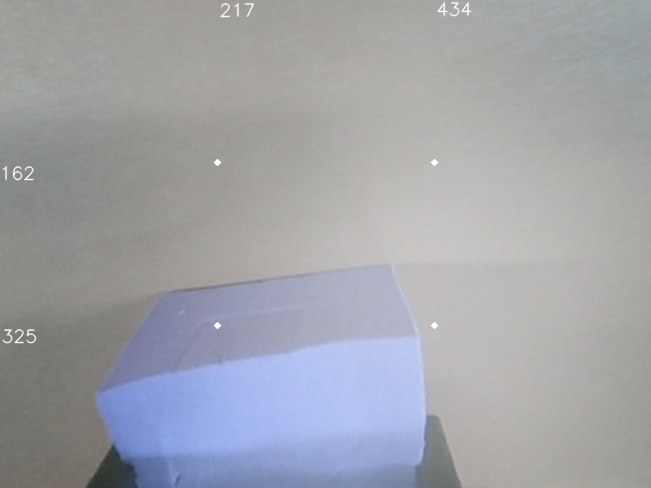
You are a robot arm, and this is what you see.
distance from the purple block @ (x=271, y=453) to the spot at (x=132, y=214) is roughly 81 mm
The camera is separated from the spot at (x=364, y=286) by 167 mm.
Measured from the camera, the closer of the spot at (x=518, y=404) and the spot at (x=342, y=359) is the spot at (x=342, y=359).
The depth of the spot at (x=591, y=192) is 181 mm.
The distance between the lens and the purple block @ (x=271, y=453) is 134 mm.
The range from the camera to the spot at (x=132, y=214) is 188 mm.
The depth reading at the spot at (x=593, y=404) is 194 mm.
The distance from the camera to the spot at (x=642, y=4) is 170 mm.
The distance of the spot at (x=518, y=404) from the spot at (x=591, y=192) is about 59 mm.
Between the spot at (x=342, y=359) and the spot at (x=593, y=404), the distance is 96 mm.
